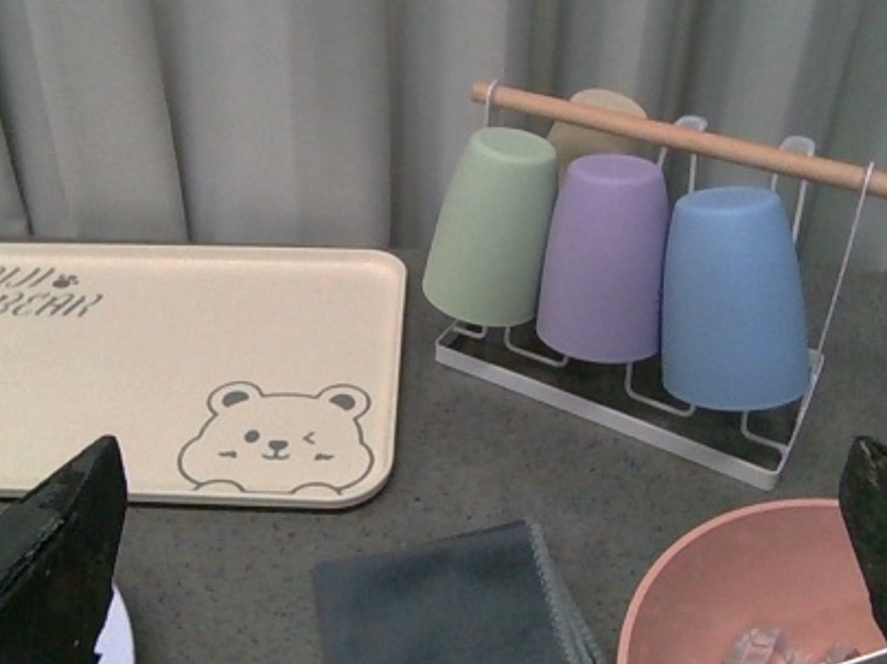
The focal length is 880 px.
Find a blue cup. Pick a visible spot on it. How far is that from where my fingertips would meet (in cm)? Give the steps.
Where the fingertips would meet: pixel (461, 458), depth ≈ 10.0 cm
Blue cup: pixel (734, 356), depth ≈ 45.4 cm
Ahead = object depth - fingertip depth = 45.4 - 10.0 = 35.4 cm
Right of the fingertips ≈ 17.0 cm
Down from the fingertips ≈ 2.6 cm
Distance = √(ahead² + right² + down²) = √(35.4² + 17.0² + 2.6²) = 39.4 cm
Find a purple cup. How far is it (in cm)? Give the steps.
Position in the image: (603, 261)
Edge pixels: (596, 362), (611, 155)
Span in the image = √((611 - 596)² + (362 - 155)²) = 208 px
True span ≈ 11.9 cm
Depth = focal length × true span / span in the image = 880 × 11.9 / 208 = 50.3 cm
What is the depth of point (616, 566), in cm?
45.1
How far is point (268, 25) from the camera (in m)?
0.65
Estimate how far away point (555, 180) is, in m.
0.51
